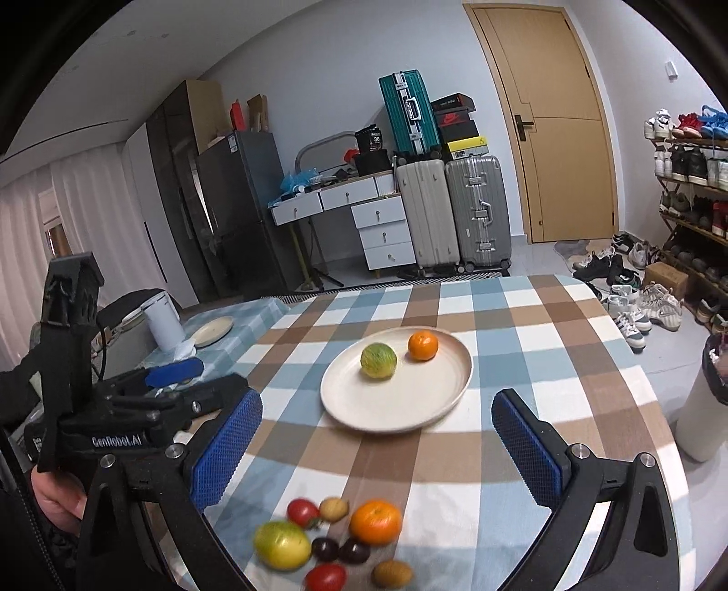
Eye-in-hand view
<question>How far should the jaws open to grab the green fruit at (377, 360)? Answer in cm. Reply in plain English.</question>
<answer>A grasp on the green fruit at (377, 360) requires a jaw opening of about 4.8 cm.</answer>
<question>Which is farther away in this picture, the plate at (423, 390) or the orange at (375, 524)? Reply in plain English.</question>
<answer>Depth comparison of the plate at (423, 390) and the orange at (375, 524): the farther is the plate.</answer>
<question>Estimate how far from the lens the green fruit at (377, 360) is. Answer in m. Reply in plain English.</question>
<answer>The camera is separated from the green fruit at (377, 360) by 0.356 m.</answer>
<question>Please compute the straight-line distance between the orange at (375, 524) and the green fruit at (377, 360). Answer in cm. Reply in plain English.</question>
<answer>Going straight from the orange at (375, 524) to the green fruit at (377, 360) covers 21.2 cm.</answer>
